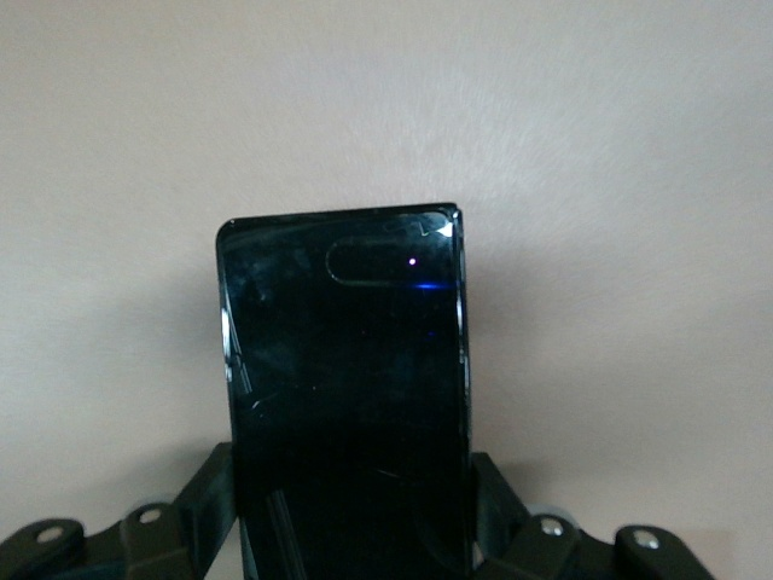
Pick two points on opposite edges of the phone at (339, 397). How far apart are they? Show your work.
True size ≈ 6.9 cm
Edge pixels: (230, 404), (468, 389)
Size in pixels = sqrt((468 - 230)^2 + (404 - 389)^2) = 238 px
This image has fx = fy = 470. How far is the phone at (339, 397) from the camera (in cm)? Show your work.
Distance = focal length * true size / size in pixels = 470 * 6.9 / 238 = 13.6 cm
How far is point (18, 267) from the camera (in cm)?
16.5
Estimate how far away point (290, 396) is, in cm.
13.3
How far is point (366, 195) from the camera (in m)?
0.156
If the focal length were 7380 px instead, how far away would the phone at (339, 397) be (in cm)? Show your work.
Distance = focal length * true size / size in pixels = 7380 * 6.9 / 238 = 214.0 cm
